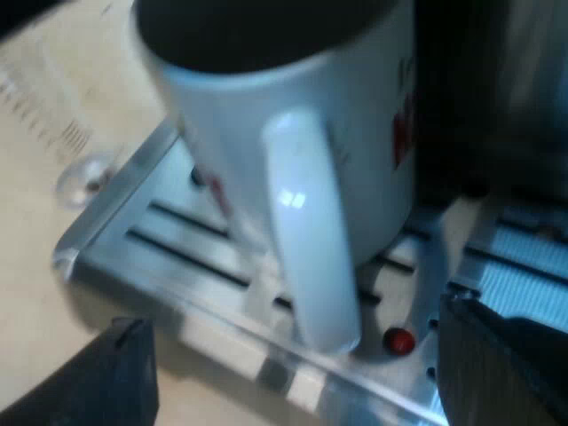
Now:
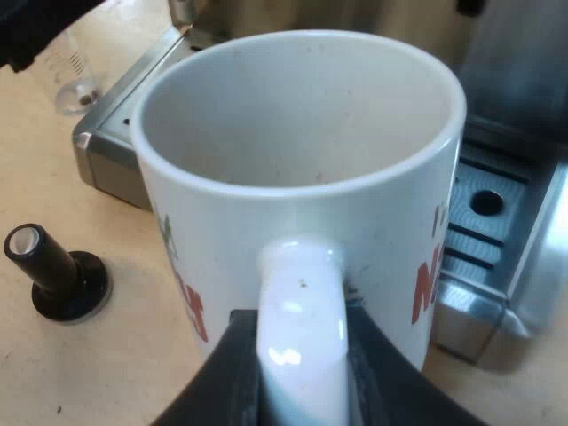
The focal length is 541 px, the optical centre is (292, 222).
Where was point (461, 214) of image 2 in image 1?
out of view
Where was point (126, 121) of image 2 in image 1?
[132, 229]
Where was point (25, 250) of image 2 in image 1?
out of view
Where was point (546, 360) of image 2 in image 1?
out of view
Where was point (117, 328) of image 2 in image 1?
out of view
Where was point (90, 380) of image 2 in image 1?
out of view
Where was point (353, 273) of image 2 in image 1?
moved
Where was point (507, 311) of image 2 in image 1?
out of view
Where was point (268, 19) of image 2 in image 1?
hidden
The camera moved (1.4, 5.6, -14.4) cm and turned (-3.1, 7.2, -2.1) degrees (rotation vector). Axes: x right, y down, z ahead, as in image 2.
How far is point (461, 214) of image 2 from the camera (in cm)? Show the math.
Same point in image 1: out of view, so can't triangulate
Estimated depth ≈ 31.1 cm
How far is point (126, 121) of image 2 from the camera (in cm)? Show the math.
Same point in image 1: (132, 229)
Lens distortion: small
Corrected for the turn = (132, 229) rotated by (3.1, -7.2, 2.1) degrees = (55, 192)
Parallax in x = 55 − 126 = -71 px
Pixels from centre = 55 − 292 = -237 px
Depth = (focal length × move right − pixels from centre × move ahead) ÷ parallax = (541 × 1.4 − (-237) × (-14.4)) ÷ (-71) = (757.4 − 3412.8) ÷ (-71) = -2655.4 ÷ (-71) = 37.4 cm
